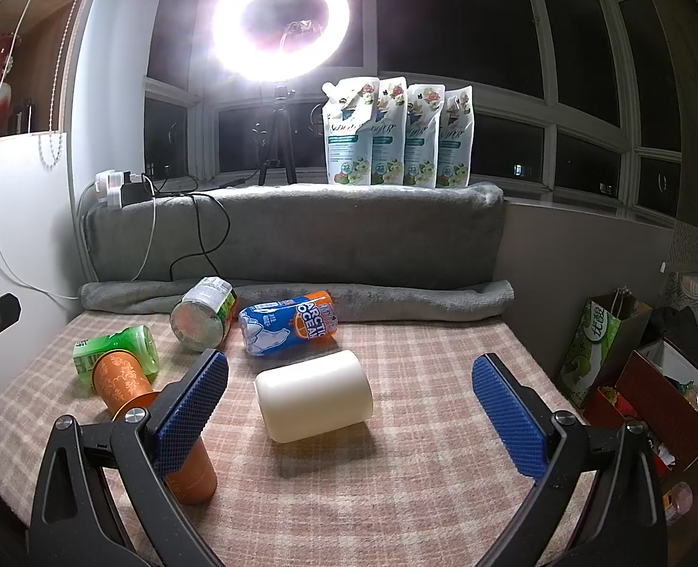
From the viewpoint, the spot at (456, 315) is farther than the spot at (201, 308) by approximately 8.6 cm.
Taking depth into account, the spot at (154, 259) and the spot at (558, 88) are 176.7 cm apart.
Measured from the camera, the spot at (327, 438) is 25.5 cm away.
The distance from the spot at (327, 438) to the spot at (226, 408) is 11.8 cm.
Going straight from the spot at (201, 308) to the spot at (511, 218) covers 50.4 cm.
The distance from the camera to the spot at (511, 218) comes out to 44.7 cm.
